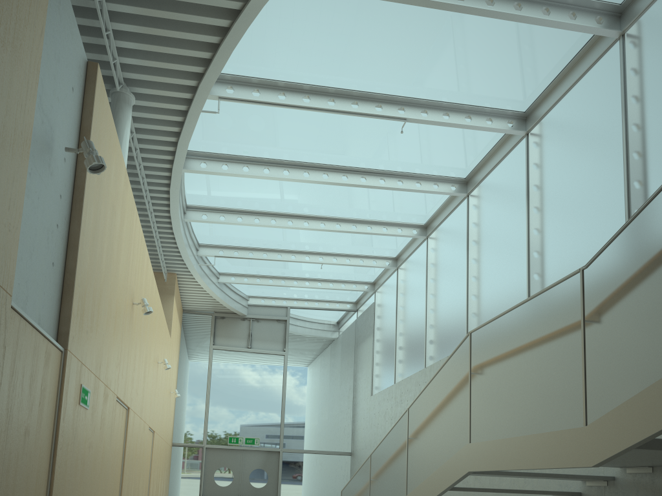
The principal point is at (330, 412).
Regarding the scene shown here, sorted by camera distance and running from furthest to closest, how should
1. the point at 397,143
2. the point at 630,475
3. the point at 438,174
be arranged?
the point at 438,174, the point at 397,143, the point at 630,475

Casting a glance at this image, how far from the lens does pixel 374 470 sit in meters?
7.49

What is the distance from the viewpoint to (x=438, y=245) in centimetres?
995

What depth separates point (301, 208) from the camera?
9.70 m

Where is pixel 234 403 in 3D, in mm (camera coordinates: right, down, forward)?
(-2525, -235, 14443)

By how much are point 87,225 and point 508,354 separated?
10.6ft

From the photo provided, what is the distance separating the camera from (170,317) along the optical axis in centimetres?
1142

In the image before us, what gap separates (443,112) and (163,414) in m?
7.28

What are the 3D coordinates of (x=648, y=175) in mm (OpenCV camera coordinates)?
(2938, -2197, 5088)

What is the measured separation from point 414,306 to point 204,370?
6.10 meters

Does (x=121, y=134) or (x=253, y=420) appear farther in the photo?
(x=253, y=420)

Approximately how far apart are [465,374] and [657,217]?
2.25 metres

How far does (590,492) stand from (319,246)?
7.83 m

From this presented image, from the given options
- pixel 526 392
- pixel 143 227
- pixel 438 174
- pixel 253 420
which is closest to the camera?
pixel 526 392

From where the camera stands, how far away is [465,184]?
8887mm

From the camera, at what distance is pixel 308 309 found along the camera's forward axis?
49.8 ft

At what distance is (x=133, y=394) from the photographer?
6617 mm

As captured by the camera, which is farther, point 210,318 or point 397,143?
point 210,318

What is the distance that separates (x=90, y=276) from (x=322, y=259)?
27.2 ft

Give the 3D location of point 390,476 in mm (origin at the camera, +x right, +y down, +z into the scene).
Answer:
(742, 803, 6811)

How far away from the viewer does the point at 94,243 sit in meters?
4.11

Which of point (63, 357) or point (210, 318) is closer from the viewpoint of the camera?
point (63, 357)

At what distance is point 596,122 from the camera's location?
586 cm
